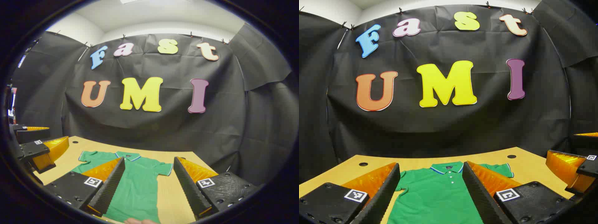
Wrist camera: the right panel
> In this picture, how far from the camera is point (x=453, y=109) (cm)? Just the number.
74.6
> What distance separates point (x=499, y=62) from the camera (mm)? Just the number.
753
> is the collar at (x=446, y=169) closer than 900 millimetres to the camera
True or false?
True
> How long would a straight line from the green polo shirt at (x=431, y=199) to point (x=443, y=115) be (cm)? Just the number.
54.0
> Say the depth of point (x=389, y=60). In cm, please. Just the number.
68.7
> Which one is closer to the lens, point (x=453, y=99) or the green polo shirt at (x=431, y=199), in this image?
green polo shirt at (x=431, y=199)
